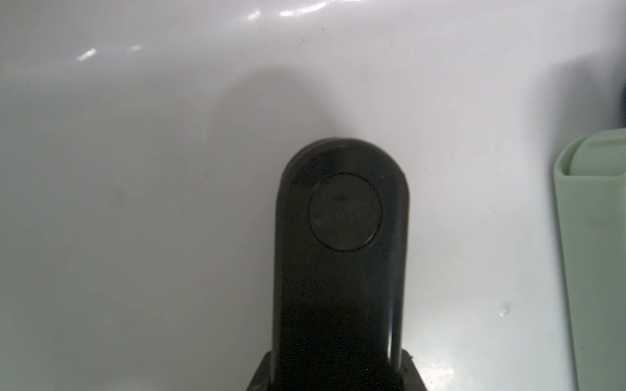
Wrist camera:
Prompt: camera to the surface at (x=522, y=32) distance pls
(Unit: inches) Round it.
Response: The depth is 4 inches.

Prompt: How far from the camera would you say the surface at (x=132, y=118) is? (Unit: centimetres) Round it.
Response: Close to 8 centimetres.

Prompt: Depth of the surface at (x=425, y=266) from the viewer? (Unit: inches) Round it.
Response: It's 4 inches away.

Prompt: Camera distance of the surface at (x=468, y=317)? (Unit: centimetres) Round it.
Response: 9 centimetres.

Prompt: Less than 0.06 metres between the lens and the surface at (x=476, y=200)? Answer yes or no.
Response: No

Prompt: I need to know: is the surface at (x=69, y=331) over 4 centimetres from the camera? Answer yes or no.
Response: Yes

